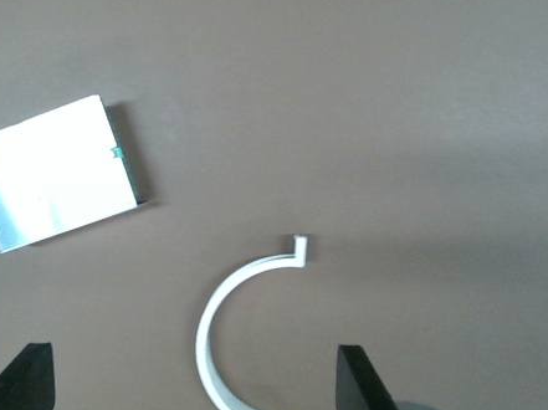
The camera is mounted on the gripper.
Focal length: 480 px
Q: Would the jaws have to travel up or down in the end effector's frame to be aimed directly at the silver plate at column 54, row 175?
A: Up.
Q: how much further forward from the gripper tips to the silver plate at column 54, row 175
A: 24.5 centimeters.
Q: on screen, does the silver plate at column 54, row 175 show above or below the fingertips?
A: Above.
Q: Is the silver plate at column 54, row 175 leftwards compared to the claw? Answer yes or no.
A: Yes.
